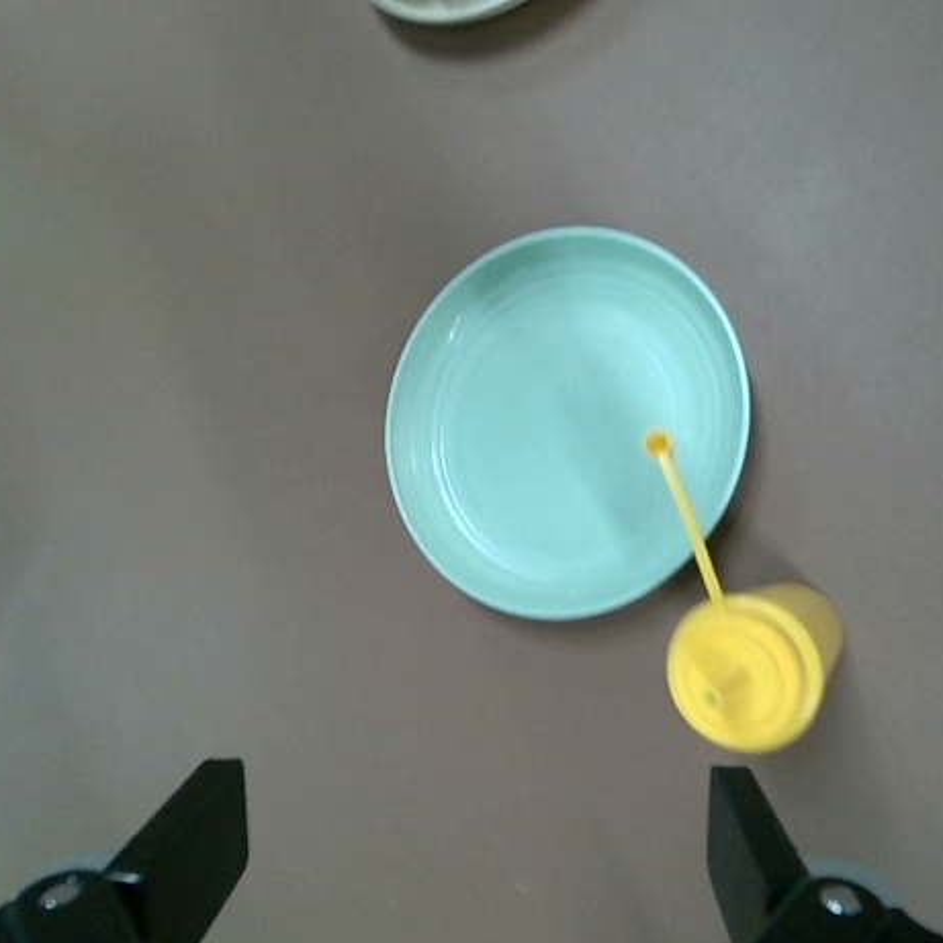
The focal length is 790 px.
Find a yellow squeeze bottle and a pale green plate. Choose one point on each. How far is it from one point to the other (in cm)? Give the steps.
Yellow squeeze bottle: at (753, 665), depth ≈ 23.1 cm
Pale green plate: at (569, 420), depth ≈ 41.9 cm
Offset across the image ≈ 10.1 cm
Depth offset = 41.9 - 23.1 = 18.8 cm
Distance = √(offset across the image² + depth offset²) = √(10.1² + 18.8²) = 21.3 cm
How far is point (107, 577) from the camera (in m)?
0.563
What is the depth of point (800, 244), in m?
0.383
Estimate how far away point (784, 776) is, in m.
0.366
